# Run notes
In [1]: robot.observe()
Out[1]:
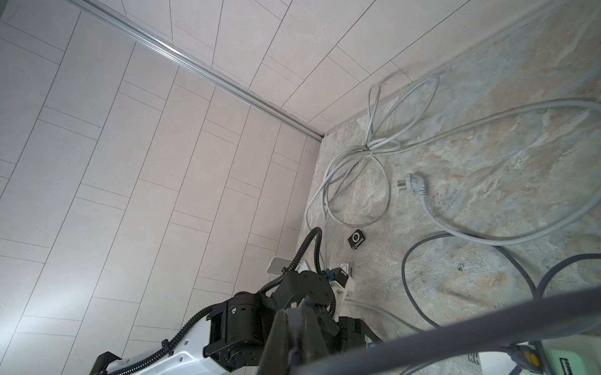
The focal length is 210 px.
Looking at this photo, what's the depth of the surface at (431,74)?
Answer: 476 mm
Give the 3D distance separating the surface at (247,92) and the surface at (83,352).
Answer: 874 mm
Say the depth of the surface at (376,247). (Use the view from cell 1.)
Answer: 471 mm
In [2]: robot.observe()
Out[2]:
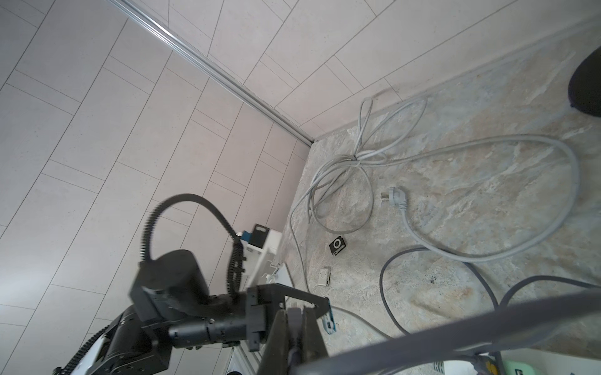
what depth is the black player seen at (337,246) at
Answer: 532 mm
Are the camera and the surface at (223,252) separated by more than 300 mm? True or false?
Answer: true
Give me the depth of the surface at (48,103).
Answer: 535 mm
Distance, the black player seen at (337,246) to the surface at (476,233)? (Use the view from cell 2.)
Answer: 278 mm
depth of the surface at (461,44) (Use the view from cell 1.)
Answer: 418 mm
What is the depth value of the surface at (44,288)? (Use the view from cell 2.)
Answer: 529 mm
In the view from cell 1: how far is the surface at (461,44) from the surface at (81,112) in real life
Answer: 942 mm
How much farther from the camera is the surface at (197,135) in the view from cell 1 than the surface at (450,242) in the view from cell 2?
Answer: 364 mm
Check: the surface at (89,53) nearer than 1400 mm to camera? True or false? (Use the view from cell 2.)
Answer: true
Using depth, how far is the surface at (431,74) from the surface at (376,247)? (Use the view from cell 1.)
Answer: 386 mm
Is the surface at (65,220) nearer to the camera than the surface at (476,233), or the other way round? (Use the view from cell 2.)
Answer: the surface at (476,233)
